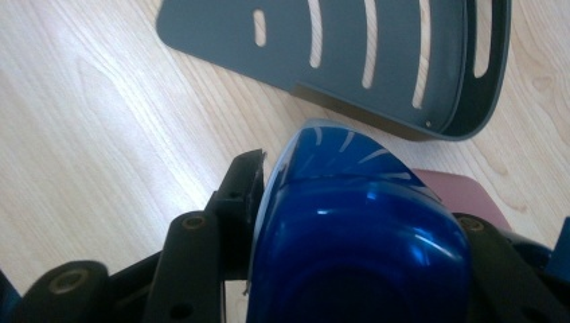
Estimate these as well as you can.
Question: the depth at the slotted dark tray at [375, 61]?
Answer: Approx. 8.3 inches.

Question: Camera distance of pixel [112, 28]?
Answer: Approx. 7.7 inches.

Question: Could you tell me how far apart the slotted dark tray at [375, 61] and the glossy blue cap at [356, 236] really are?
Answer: Approx. 7.1 inches.

